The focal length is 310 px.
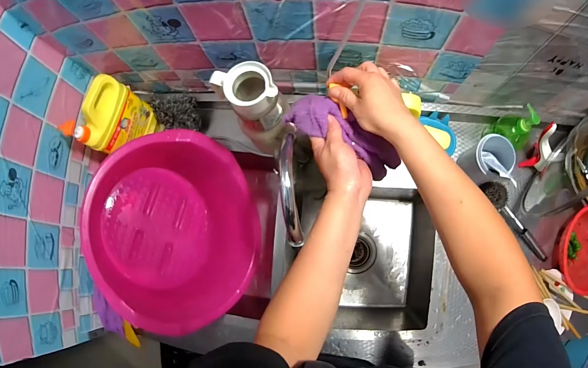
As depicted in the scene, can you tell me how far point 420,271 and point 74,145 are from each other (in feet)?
3.044

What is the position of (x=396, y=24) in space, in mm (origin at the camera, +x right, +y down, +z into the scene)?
(137, -216, 366)

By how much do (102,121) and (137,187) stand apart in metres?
0.204

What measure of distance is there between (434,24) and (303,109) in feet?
0.724

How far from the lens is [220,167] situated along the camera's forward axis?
67.3 cm

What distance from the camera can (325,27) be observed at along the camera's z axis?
396 mm

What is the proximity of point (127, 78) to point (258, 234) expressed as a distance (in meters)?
0.467

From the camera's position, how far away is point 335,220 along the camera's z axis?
379 mm

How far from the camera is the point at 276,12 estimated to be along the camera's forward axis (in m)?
0.372

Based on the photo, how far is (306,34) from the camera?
0.418 m

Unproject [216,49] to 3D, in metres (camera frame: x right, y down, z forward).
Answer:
(-0.139, -0.225, 0.487)

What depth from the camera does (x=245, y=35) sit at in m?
0.434

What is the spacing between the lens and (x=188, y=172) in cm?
72.0

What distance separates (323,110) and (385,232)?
48.9 centimetres

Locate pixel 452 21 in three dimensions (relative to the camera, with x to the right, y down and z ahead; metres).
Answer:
(0.211, -0.217, 0.339)

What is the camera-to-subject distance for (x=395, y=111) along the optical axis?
13.60 inches

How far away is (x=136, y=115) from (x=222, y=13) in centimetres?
35.8

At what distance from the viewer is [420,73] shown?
49.7 centimetres
